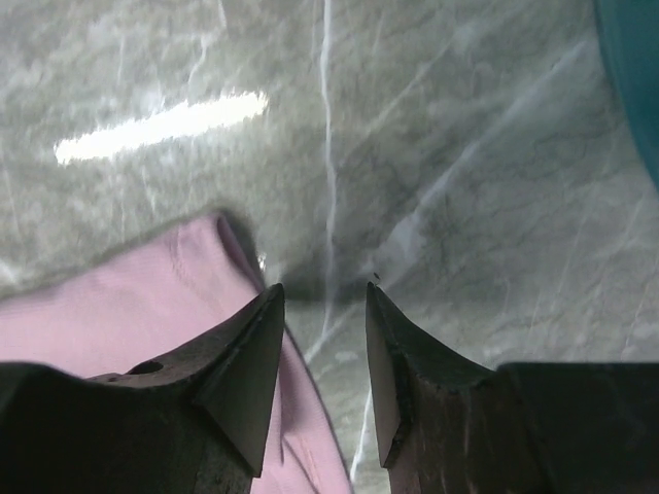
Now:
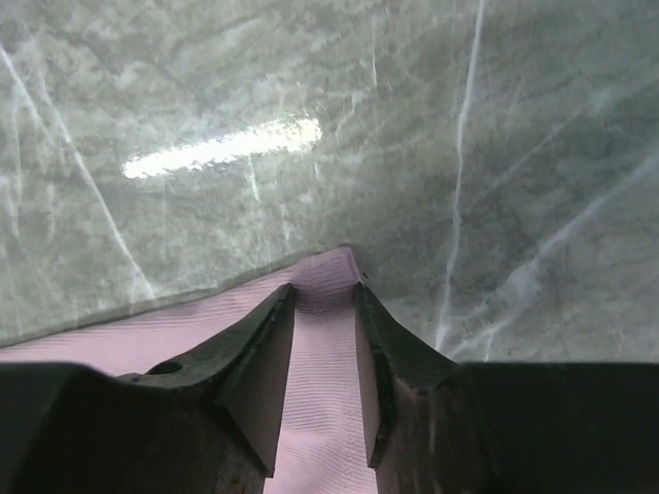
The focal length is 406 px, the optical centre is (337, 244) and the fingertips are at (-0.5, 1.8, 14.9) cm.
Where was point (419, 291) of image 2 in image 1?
[301, 254]
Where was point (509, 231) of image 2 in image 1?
[386, 183]
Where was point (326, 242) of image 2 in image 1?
[197, 207]
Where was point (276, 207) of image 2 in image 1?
[136, 171]
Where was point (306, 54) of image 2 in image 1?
out of view
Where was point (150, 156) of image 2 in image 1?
out of view
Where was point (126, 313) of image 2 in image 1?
out of view
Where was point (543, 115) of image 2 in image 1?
[408, 54]
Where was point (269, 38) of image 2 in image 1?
out of view
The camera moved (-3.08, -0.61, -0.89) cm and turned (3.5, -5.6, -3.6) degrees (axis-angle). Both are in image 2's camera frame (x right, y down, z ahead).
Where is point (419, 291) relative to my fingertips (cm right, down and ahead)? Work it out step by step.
Same point in image 1: (301, 254)
Lens distortion: small
With the camera's turn undone = (301, 254) rotated by (-3.5, 5.6, 3.6) degrees = (339, 278)
Disparity in x = 339 - 419 = -80 px
Pixels from centre = 339 - 337 = 2 px
Depth = (focal length * move right - pixels from centre * move ahead) / disparity = (406 * (-3.08) - 2 * (-0.89)) / (-80) = (-1250.48 - (-1.78)) / (-80) = -1248.7 / (-80) = 15.6 cm
Right of the camera = (x - centre x) * depth / focal length = (419 - 337) * 15.6 / 406 = 3.2 cm
Down from the camera = (y - centre y) * depth / focal length = (291 - 244) * 15.6 / 406 = 1.8 cm
Offset = (right, down, depth) - fingertips = (3.2, 1.8, 15.6) - (-0.5, 1.8, 14.9) = (3.7, 0.0, 0.7) cm
Between the fingers? maybe
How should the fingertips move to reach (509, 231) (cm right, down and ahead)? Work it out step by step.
Same point in image 1: (386, 183)
Lens distortion: small
With the camera's turn undone = (386, 183) rotated by (-3.5, 5.6, 3.6) degrees = (429, 212)
Disparity in x = 429 - 509 = -80 px
Pixels from centre = 429 - 337 = 92 px
Depth = (focal length * move right - pixels from centre * move ahead) / disparity = (406 * (-3.08) - 92 * (-0.89)) / (-80) = (-1250.48 - (-81.88)) / (-80) = -1168.6 / (-80) = 14.6 cm
Right of the camera = (x - centre x) * depth / focal length = (509 - 337) * 14.6 / 406 = 6.2 cm
Down from the camera = (y - centre y) * depth / focal length = (231 - 244) * 14.6 / 406 = -0.5 cm
Offset = (right, down, depth) - fingertips = (6.2, -0.5, 14.6) - (-0.5, 1.8, 14.9) = (6.7, -2.3, -0.3) cm
Between the fingers? no
